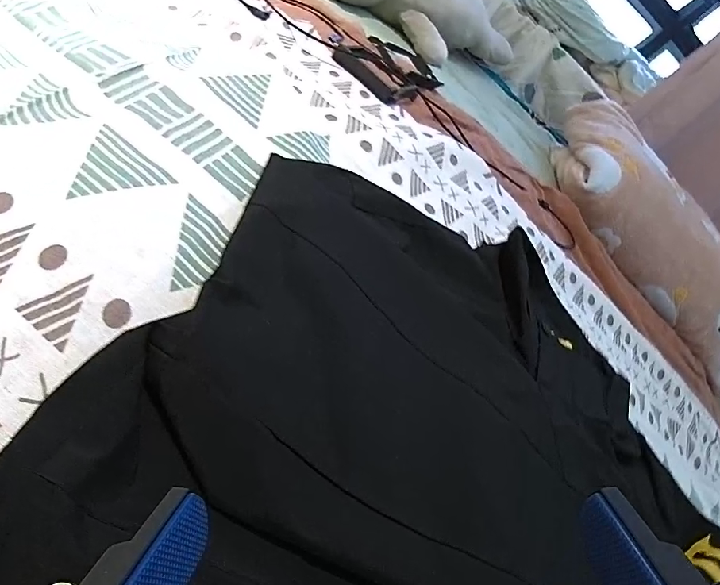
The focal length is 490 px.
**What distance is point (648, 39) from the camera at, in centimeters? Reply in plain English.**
The distance between the lens and point (648, 39) is 186.3 cm.

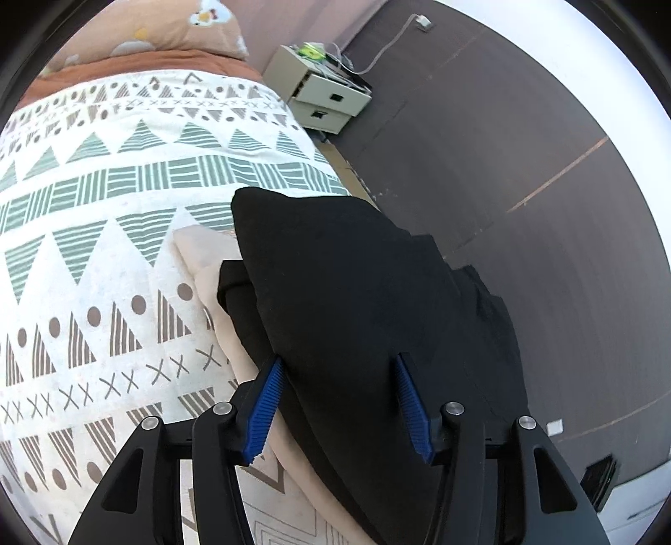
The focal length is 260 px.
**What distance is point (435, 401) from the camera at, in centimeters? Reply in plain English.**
The distance between the lens and point (435, 401) is 7.8 cm.

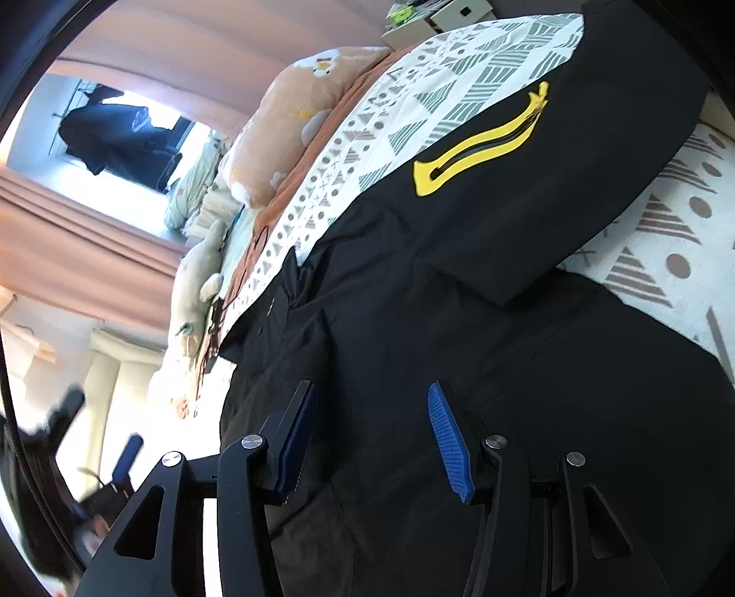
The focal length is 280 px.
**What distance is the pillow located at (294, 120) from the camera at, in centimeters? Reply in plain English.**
The distance between the lens and the pillow located at (294, 120) is 65.3 cm.

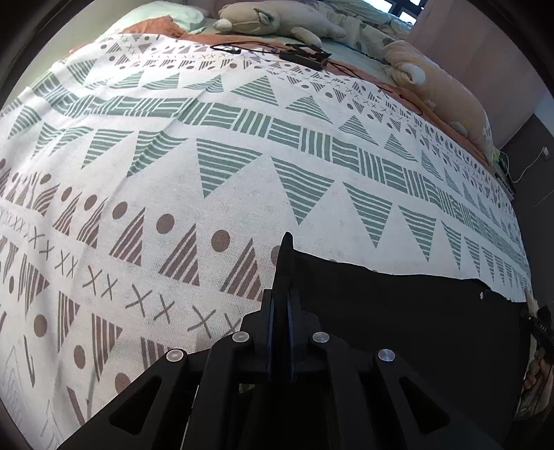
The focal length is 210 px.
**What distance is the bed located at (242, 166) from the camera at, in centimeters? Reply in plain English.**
The distance between the lens and the bed located at (242, 166) is 19.4 cm.

